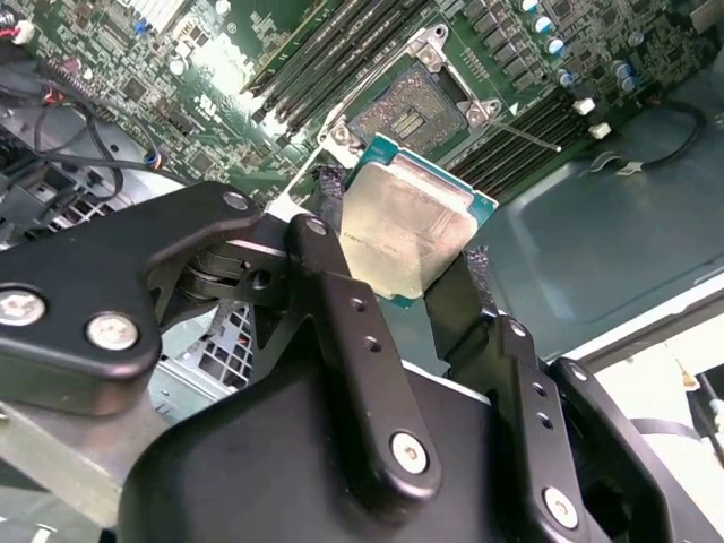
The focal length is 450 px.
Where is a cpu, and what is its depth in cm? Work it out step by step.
Position in the image: (406, 226)
Opposite edges: (344, 192), (454, 257)
Apparent size = √((454 − 344)² + (257 − 192)²) = 128 px
Actual size ≈ 4.2 cm
Distance from the camera = focal length × actual size ÷ apparent size = 450 × 4.2 ÷ 128 = 14.8 cm
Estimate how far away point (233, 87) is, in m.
0.28
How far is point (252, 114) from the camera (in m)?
0.28
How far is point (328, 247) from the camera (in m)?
0.11
